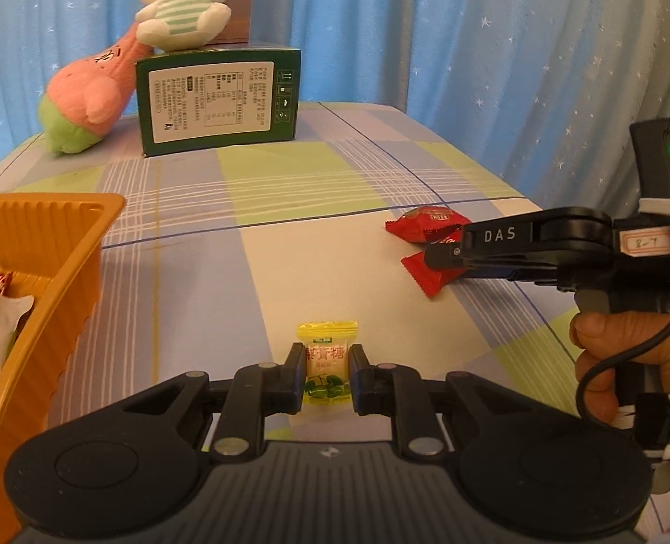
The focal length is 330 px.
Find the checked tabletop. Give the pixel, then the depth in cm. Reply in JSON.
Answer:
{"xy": [293, 184], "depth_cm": 33.4}

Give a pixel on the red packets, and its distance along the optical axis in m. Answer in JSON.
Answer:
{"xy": [427, 220], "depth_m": 0.259}

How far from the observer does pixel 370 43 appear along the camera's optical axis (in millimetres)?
606

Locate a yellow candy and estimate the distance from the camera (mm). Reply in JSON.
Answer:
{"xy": [326, 365], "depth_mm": 142}

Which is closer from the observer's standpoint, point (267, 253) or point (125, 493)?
point (125, 493)

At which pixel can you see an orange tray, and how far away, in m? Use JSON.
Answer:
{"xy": [71, 273], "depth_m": 0.128}

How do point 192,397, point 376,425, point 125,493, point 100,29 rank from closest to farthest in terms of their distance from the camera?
point 125,493, point 192,397, point 376,425, point 100,29

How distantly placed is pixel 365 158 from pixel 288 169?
11.0 cm

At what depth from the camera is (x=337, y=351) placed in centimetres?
14.4

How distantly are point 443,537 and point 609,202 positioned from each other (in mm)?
1355

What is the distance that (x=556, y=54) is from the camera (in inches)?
23.33

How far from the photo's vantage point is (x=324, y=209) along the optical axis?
310mm

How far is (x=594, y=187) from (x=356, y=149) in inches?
34.45

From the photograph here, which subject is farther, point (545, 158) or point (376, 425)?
point (545, 158)

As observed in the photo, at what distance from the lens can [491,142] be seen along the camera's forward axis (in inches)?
30.53

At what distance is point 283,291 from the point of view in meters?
0.229

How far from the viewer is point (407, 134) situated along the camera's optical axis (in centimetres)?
51.3

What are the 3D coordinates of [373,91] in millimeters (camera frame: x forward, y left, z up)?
(677, -89, 413)

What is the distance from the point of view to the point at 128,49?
1.111 feet

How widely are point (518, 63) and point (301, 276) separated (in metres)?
0.805

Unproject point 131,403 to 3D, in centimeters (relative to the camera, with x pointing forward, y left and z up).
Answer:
(6.9, 5.2, -3.4)
